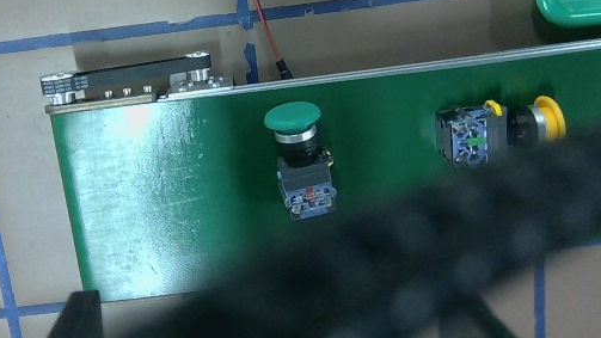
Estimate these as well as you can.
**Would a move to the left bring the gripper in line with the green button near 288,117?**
No.

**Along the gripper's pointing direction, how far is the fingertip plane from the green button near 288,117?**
233 millimeters or so.

